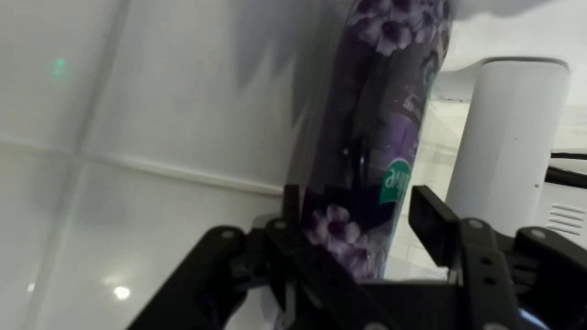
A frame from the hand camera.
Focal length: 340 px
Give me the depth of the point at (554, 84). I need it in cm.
It's about 19.5 centimetres away.
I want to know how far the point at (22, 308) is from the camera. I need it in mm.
Roughly 108 millimetres.
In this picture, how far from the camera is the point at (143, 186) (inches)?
Estimated at 5.1 inches.
